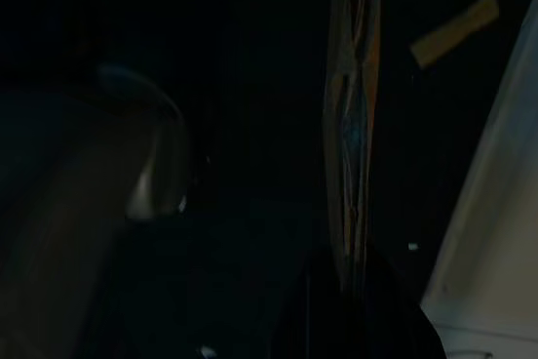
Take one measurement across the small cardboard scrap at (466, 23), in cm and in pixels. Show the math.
Physical size ≈ 14.6 cm
Endpoints: (415, 58), (497, 2)
Size in the image = √((497 − 415)² + (58 − 2)²) = 99 px
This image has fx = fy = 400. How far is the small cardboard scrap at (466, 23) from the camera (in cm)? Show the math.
Distance = focal length × physical size / size in the image = 400 × 14.6 / 99 = 59.0 cm
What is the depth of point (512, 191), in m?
0.73
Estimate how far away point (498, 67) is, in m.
0.61
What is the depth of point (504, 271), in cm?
79.4
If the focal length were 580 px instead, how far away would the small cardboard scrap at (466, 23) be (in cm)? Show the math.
Distance = focal length × physical size / size in the image = 580 × 14.6 / 99 = 85.5 cm
